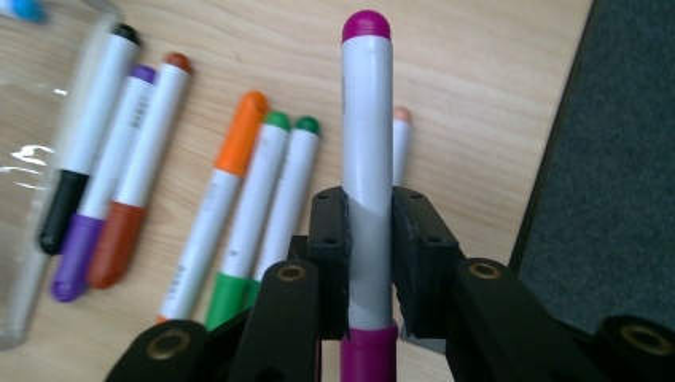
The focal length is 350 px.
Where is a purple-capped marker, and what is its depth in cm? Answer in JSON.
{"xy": [69, 285], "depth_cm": 18.0}
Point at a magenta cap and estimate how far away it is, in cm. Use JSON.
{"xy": [366, 23], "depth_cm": 9.9}
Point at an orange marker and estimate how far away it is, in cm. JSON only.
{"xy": [231, 163], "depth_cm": 18.2}
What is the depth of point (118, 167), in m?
0.19
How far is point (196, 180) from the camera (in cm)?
19.6
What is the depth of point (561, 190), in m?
0.79
